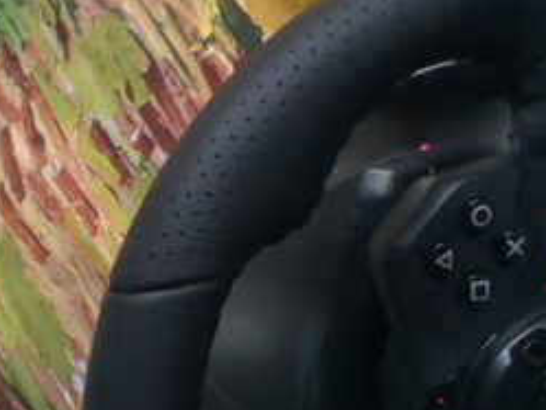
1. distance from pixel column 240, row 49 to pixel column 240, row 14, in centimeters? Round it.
2 centimeters
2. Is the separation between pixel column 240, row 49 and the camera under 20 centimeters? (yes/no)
No
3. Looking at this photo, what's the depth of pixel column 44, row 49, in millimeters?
603 millimeters
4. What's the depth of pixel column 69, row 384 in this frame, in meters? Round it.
0.57 meters
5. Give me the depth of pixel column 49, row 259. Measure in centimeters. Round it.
58 centimeters
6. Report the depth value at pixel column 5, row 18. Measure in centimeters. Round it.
62 centimeters
